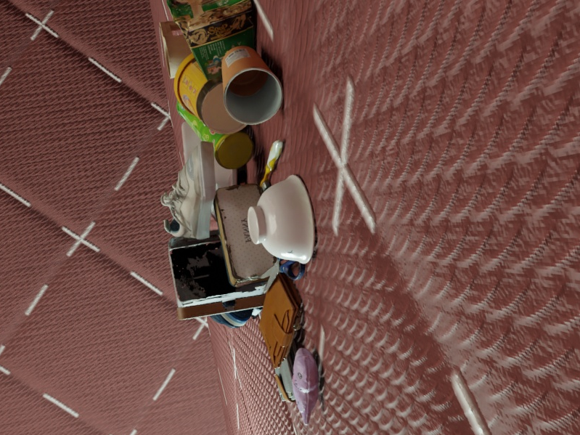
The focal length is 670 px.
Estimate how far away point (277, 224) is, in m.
0.842
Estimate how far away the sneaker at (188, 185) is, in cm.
113.5
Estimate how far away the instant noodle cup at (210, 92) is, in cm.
108.1
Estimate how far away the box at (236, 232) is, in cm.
113.3
